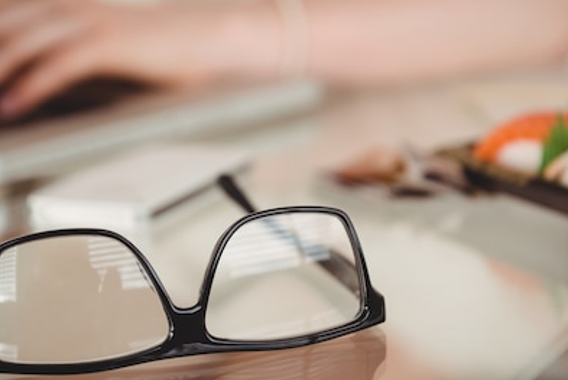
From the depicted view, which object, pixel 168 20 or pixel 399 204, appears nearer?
pixel 399 204

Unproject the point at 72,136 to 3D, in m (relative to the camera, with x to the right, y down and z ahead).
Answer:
(-0.14, -0.04, 0.60)

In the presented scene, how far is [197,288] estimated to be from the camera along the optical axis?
374mm

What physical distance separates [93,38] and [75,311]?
1.81ft

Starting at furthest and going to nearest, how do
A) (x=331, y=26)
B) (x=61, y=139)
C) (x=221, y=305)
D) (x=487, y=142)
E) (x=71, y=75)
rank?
(x=331, y=26) → (x=71, y=75) → (x=61, y=139) → (x=487, y=142) → (x=221, y=305)

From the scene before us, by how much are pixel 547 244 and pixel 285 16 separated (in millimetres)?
587

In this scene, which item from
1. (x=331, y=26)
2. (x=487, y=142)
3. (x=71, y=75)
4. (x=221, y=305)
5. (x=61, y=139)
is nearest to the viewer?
(x=221, y=305)

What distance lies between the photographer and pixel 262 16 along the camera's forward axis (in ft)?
3.02

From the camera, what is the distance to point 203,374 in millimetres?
282

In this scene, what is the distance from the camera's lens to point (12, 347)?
0.94 feet

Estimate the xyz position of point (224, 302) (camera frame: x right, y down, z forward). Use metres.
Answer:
(-0.02, 0.04, 0.32)

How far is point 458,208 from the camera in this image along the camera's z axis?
0.47 m

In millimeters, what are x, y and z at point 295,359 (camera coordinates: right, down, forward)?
(4, 56, 290)

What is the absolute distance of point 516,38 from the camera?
1.03m

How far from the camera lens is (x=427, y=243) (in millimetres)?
418

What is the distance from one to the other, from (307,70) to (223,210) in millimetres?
473

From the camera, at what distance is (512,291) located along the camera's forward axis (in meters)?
0.35

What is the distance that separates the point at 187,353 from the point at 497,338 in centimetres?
11

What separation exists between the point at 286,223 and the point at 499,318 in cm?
9

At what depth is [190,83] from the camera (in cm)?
87

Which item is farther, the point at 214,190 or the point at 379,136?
the point at 379,136

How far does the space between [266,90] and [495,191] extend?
32cm
